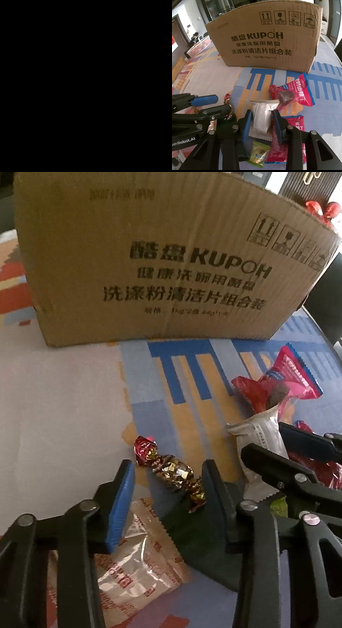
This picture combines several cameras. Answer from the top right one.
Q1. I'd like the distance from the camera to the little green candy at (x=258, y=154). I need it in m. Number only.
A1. 0.082

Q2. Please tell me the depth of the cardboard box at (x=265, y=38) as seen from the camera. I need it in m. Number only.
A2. 0.122

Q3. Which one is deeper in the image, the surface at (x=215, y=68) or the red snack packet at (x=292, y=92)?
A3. surface at (x=215, y=68)

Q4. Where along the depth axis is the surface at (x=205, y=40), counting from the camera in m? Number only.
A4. 0.466

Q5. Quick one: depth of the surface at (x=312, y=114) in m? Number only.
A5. 0.109

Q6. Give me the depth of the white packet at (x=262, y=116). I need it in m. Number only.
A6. 0.101

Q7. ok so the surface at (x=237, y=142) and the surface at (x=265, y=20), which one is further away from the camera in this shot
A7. surface at (x=265, y=20)

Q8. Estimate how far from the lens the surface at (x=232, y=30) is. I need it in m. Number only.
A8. 0.123

